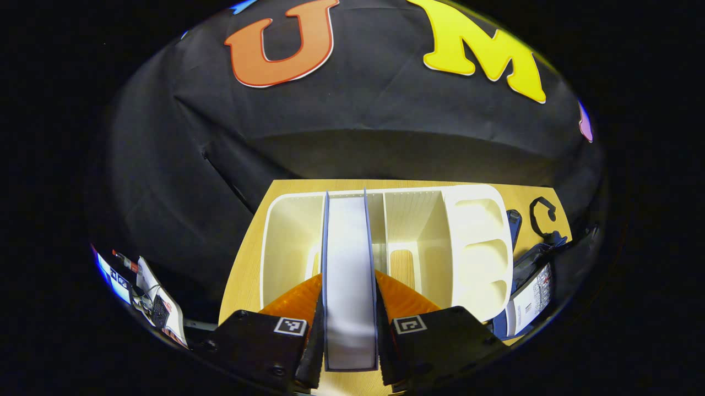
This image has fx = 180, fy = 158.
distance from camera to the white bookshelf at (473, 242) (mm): 181
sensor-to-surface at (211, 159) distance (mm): 461
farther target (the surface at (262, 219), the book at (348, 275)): surface at (262, 219)
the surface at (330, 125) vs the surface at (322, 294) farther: surface at (330, 125)
